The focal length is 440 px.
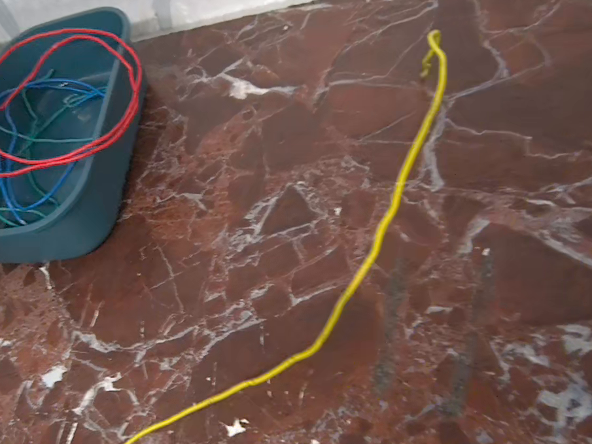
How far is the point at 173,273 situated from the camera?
0.34 meters

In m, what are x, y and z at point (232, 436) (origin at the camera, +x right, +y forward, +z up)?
(-0.042, 0.271, -0.131)

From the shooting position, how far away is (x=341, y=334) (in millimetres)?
296

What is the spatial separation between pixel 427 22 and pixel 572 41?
0.360 ft

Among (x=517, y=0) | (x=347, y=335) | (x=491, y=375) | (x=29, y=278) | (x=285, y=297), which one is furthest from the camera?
(x=517, y=0)

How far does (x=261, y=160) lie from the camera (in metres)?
0.39

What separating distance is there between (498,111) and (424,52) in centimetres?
8.5

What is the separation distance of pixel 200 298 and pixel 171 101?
214 millimetres

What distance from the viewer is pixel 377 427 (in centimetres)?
26.2

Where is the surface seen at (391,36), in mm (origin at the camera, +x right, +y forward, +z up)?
(80, 431, 151)

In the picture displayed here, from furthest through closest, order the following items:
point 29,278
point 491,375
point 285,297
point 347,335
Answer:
point 29,278 > point 285,297 > point 347,335 > point 491,375

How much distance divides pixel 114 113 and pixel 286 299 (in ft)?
0.68

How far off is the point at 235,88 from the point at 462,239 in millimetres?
248

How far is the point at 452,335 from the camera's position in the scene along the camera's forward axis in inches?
11.19

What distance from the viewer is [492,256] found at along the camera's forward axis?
0.31m

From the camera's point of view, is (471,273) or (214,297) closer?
(471,273)

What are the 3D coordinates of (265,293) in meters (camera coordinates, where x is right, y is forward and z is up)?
(-0.025, 0.321, -0.050)

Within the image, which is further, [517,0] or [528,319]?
[517,0]

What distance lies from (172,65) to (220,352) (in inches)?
12.20

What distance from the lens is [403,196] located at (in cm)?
34.3

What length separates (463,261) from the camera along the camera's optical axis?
309 mm

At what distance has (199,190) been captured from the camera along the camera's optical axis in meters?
0.38
